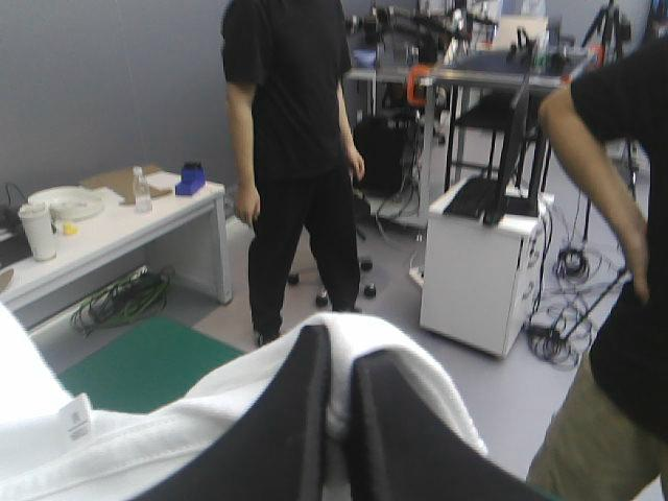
Pixel <23, 96> further away than pixel <561, 297>? Format: JSON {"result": false}
Looking at this photo, what's the depth of pixel <117, 71>, in metres? A rough figure will do. Format: JSON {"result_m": 2.4}
Range to pixel <124, 222>, in metres? A rough figure will do. Format: JSON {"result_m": 2.1}
